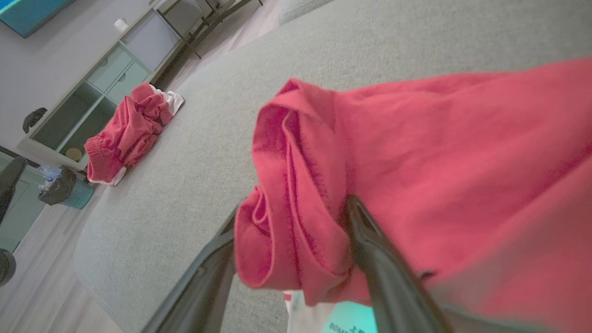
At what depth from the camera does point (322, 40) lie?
234mm

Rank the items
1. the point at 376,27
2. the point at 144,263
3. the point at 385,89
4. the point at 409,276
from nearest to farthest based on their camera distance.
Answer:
the point at 409,276 → the point at 385,89 → the point at 376,27 → the point at 144,263

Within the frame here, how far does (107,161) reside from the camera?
0.323 metres

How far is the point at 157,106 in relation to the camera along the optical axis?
360 mm

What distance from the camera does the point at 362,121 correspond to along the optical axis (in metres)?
0.103

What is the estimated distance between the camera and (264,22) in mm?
1630

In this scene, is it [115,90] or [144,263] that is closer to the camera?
[144,263]

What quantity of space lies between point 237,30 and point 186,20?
763 millimetres

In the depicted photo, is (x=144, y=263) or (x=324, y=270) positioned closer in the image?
(x=324, y=270)

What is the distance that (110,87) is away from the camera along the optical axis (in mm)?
1713

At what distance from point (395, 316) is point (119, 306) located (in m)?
0.288

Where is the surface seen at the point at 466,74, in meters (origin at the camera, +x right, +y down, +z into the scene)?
(0.079, -0.051, 0.103)

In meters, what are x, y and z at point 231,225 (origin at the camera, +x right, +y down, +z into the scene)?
(-0.025, 0.016, 0.088)

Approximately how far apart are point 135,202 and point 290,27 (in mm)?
316

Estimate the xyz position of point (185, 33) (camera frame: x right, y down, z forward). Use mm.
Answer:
(-1085, -1486, 2189)

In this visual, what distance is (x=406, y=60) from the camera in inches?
6.12

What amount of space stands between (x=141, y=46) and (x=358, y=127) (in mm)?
2506

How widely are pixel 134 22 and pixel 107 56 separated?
39.1 centimetres

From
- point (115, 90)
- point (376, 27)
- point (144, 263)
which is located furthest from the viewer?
point (115, 90)

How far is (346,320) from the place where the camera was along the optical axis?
0.294 ft

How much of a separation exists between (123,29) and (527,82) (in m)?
2.669

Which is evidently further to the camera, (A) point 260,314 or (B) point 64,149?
(B) point 64,149

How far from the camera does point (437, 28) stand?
15.5 centimetres
